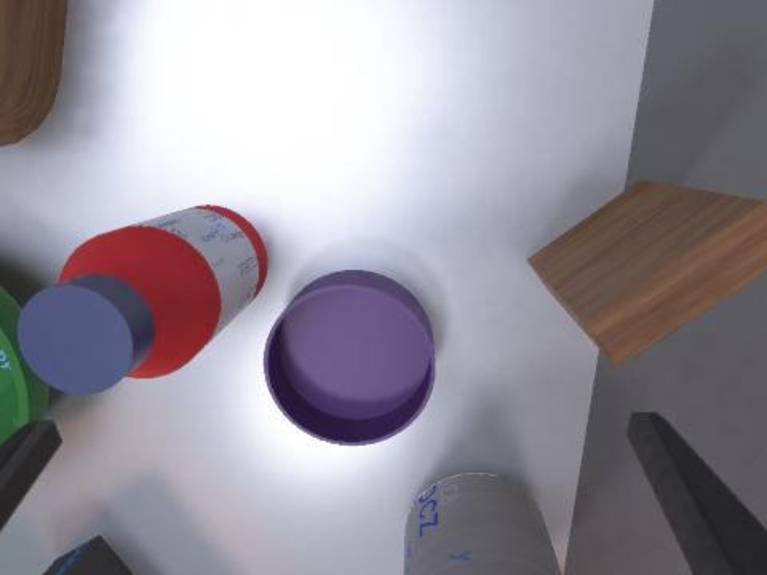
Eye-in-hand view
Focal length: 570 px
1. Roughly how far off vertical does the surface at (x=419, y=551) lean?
0 degrees.
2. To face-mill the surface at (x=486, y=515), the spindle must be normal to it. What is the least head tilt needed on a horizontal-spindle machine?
0 degrees.
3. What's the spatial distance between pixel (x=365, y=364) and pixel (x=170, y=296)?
10.3 centimetres.
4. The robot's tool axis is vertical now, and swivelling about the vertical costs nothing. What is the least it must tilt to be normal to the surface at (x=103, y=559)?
90 degrees.
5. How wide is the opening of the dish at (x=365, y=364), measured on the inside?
6.5 centimetres.
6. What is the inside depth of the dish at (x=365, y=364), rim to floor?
2.0 centimetres.
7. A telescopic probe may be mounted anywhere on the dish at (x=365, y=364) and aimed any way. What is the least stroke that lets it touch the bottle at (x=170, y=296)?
1.3 centimetres.
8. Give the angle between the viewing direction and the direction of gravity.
15 degrees.
